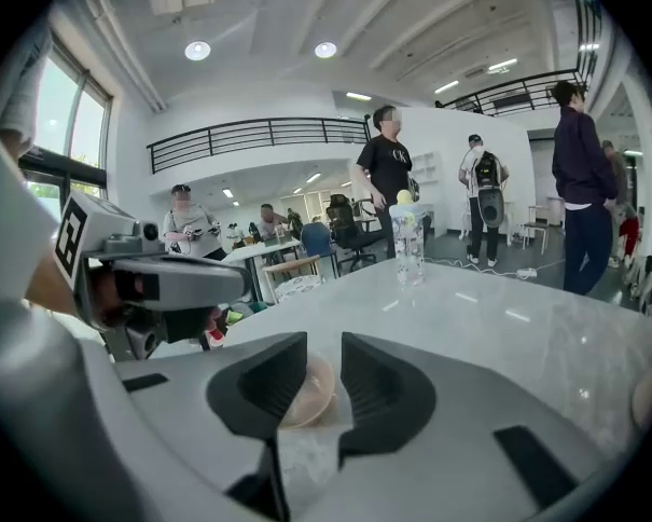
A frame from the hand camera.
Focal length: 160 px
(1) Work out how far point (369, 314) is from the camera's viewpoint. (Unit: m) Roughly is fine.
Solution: 0.3 metres.
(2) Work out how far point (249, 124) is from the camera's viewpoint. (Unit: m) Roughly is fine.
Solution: 3.0 metres.
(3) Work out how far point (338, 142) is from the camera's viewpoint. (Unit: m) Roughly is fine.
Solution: 4.0 metres.
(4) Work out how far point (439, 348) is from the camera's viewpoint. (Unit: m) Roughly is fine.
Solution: 0.2 metres.
